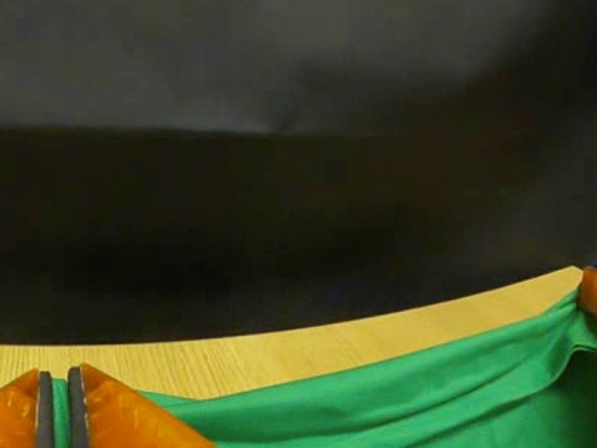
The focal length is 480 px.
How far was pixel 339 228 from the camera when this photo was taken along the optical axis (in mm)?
451

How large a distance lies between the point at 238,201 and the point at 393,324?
0.196 m

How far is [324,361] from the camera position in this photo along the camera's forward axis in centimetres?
36.0

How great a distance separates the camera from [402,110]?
42.8 cm

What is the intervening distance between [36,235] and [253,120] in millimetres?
193

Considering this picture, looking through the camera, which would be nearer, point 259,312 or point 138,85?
point 138,85

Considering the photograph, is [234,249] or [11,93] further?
[234,249]

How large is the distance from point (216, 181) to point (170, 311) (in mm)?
135

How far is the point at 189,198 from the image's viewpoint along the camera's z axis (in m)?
0.361

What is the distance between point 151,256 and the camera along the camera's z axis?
0.369m

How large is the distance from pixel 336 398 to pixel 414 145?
0.291m

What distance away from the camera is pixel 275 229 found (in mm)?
415

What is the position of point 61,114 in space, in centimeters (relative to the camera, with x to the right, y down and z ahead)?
(-15.6, -8.2, 27.7)

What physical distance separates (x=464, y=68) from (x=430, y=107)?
0.197ft

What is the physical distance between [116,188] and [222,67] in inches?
5.05

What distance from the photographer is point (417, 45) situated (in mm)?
405

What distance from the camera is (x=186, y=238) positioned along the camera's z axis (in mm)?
377

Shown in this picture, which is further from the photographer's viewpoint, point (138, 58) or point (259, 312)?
point (259, 312)

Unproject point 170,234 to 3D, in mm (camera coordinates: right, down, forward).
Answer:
(-101, 9, 368)

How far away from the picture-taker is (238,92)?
0.335 m

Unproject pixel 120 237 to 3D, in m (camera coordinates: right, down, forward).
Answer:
(-0.136, 0.013, 0.348)
